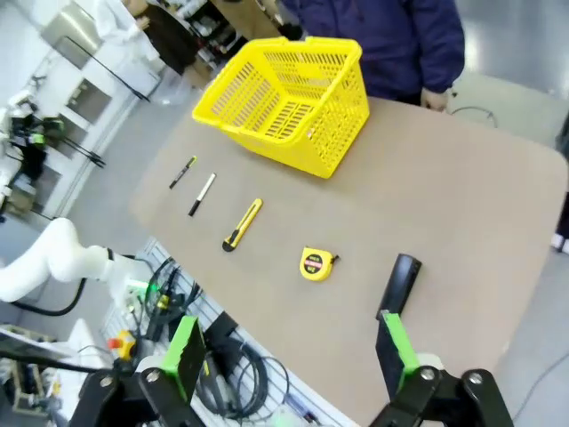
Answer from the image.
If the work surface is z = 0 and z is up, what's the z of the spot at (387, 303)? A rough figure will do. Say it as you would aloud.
Four centimetres

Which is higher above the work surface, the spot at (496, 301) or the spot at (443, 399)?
The spot at (443, 399)

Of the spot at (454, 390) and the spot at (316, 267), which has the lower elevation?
The spot at (316, 267)

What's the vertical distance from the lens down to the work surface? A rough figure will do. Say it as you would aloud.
Fifty-four centimetres

